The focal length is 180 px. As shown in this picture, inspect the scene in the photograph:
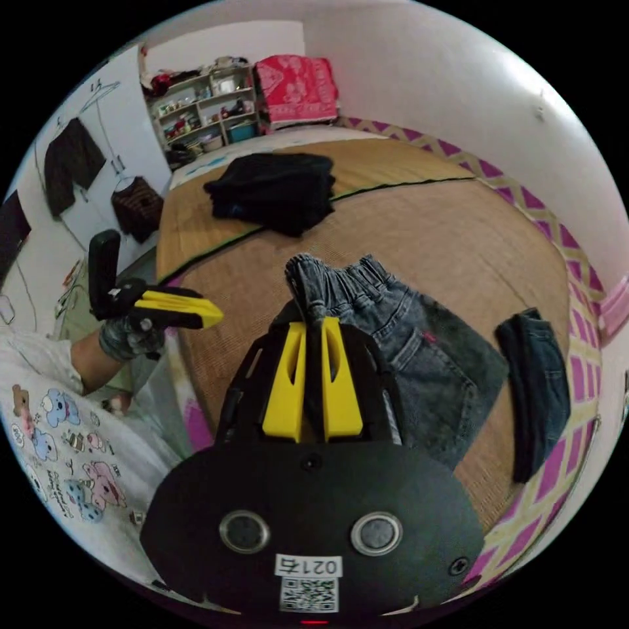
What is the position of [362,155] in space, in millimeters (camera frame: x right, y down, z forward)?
(290, -1027, 878)

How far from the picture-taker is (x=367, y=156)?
0.865 metres

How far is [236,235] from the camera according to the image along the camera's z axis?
1.623 ft

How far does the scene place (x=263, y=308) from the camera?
0.379m

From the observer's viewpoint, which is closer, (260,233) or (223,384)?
(223,384)

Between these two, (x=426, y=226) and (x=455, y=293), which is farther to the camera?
(x=426, y=226)

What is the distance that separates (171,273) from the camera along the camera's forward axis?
44.1cm

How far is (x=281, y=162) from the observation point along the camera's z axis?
48.2 cm

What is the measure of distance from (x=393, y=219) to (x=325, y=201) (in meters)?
0.226

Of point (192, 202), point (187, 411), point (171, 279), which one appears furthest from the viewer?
point (192, 202)

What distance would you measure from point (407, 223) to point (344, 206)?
0.708 ft

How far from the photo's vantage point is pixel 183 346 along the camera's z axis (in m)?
0.350

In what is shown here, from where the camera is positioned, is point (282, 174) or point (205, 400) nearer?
point (205, 400)

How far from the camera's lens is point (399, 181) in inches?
26.61

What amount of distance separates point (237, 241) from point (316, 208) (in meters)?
0.248

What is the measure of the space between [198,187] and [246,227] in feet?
2.331

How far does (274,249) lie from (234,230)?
0.591 ft

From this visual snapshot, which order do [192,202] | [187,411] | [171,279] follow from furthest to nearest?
1. [192,202]
2. [171,279]
3. [187,411]

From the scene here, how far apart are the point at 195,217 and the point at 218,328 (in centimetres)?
55.2

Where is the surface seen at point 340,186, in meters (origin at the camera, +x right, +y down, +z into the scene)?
(0.094, -0.523, 0.622)

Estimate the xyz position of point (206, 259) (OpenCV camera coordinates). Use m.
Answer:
(-0.316, -0.171, 0.462)

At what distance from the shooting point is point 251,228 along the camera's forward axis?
19.93 inches

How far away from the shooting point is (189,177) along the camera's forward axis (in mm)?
929
